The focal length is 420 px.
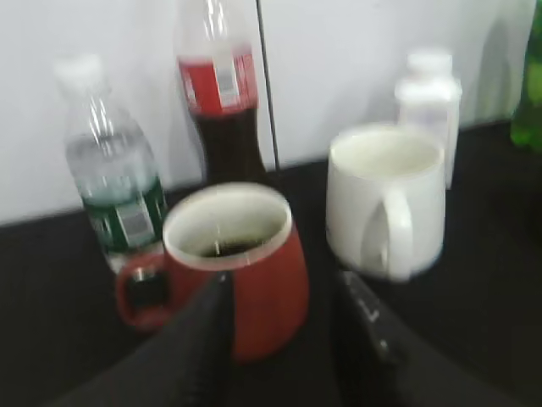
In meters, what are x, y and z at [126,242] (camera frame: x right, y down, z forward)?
(-0.110, 0.041, 0.317)

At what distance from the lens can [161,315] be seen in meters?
0.277

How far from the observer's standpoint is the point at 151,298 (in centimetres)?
31.4

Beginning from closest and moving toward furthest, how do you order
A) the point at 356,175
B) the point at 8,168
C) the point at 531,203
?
the point at 356,175 < the point at 531,203 < the point at 8,168

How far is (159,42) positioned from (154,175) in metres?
0.145

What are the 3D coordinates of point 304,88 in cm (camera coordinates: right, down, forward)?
(3.5, -10.8, 44.5)

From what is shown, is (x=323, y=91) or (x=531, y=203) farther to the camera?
(x=323, y=91)

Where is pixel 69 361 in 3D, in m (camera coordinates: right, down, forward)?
(-0.132, 0.112, 0.274)

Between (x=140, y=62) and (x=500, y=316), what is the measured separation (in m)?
0.359

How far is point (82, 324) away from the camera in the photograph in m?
0.300

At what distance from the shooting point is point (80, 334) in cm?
29.2

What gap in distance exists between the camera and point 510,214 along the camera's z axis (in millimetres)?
354

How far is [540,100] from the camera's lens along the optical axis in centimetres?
42.4

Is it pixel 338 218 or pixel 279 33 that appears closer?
pixel 338 218

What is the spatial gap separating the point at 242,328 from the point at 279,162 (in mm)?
266

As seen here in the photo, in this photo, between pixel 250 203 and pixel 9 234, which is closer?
pixel 250 203

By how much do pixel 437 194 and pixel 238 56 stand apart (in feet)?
0.587

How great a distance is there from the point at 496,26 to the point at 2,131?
1.706 ft

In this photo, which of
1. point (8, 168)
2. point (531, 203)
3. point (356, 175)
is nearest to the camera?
point (356, 175)

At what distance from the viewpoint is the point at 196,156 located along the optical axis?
1.491 ft

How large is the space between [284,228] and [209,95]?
0.141m

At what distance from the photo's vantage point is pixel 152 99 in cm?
41.3

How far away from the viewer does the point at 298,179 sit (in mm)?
445
